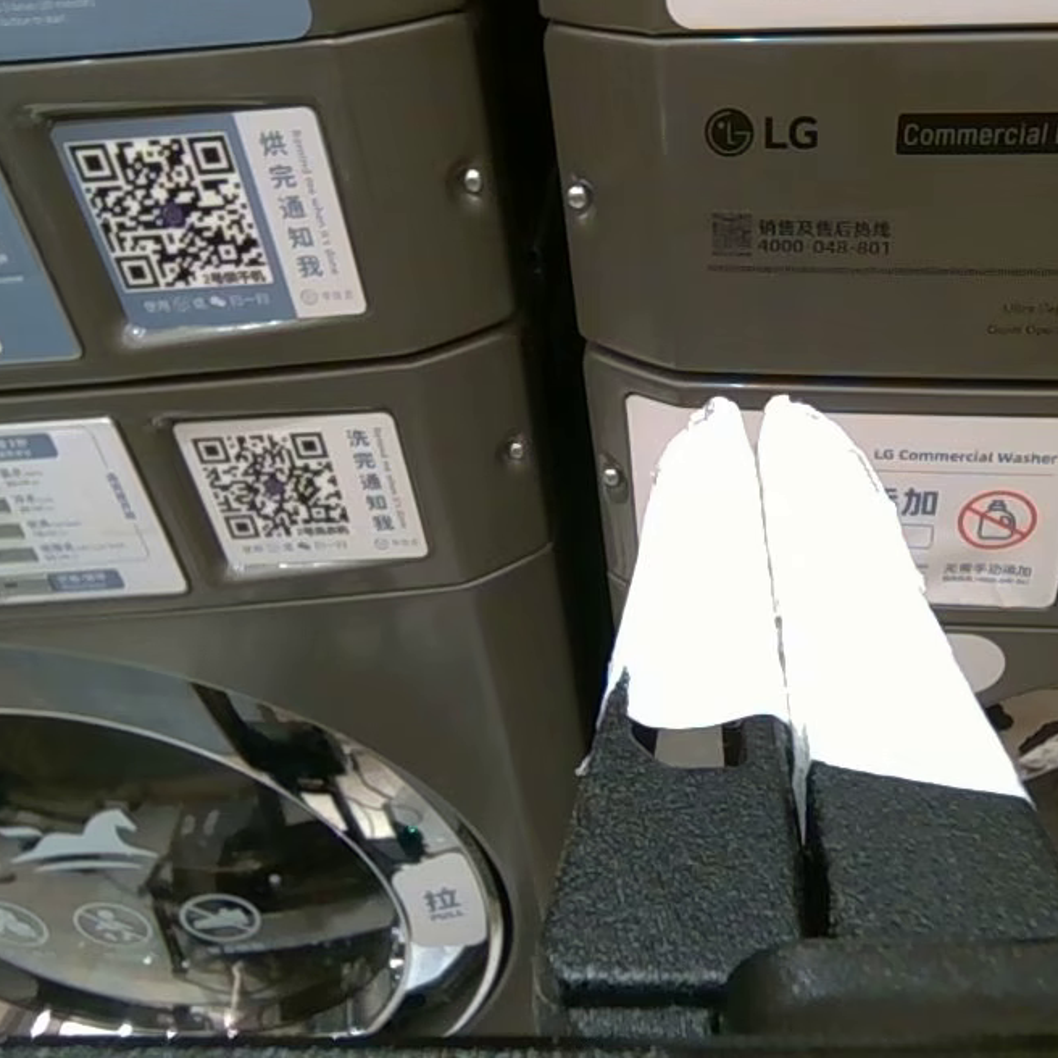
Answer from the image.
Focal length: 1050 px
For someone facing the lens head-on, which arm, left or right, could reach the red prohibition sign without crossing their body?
left
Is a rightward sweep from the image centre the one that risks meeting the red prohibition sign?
yes
